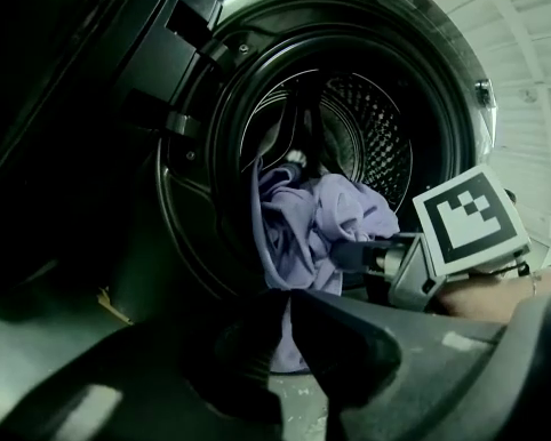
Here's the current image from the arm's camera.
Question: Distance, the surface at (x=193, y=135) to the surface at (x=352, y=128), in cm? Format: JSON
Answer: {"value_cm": 62.5}

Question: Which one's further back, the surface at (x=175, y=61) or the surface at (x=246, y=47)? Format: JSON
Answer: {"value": "surface at (x=246, y=47)"}

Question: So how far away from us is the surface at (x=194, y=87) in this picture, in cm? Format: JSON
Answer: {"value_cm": 14.6}

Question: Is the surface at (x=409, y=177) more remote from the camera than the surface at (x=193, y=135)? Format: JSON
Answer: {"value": true}

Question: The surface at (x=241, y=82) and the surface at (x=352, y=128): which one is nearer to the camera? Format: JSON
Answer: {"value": "surface at (x=241, y=82)"}

